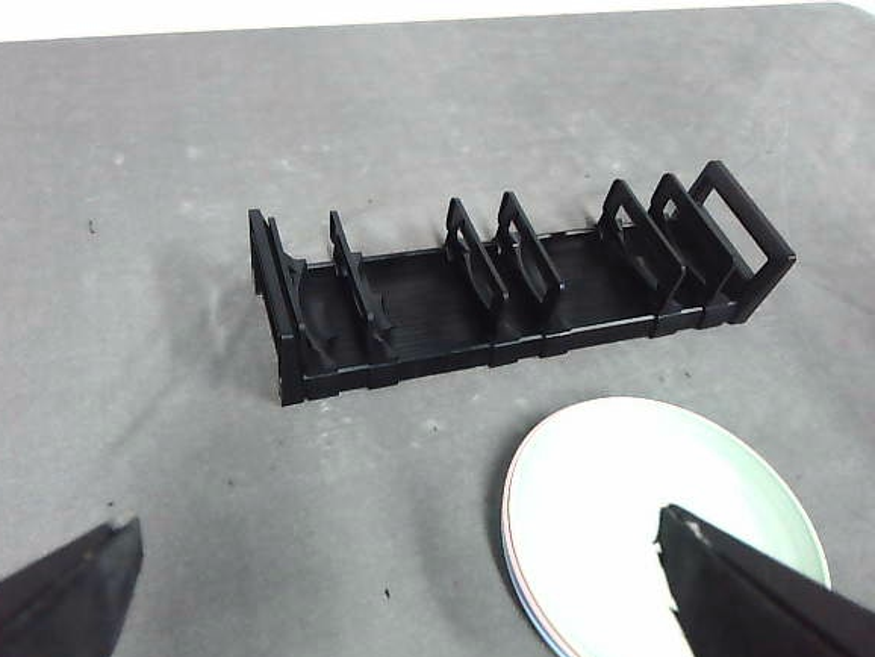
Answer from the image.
(1) Distance of the black plate rack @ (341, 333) from the lens? (in inches) Reply in plain English.
Solution: Its depth is about 20.6in.
(2) left shift needed to align gripper with the black plate rack?
Solution: Yes
